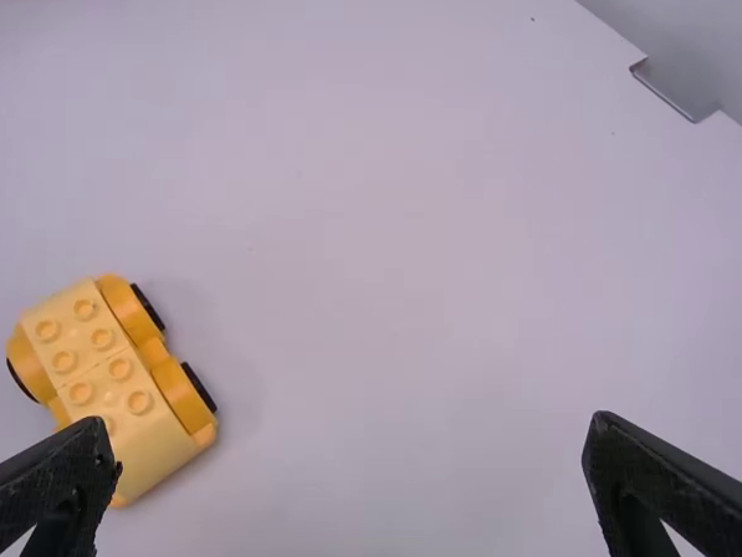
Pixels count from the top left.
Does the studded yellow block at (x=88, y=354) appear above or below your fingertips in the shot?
Above
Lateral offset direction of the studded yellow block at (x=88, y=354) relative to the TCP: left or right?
Left
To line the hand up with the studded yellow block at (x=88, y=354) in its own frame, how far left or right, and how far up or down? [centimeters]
Left by 10.3 cm; down by 4.4 cm
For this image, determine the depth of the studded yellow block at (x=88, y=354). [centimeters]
19.2 cm
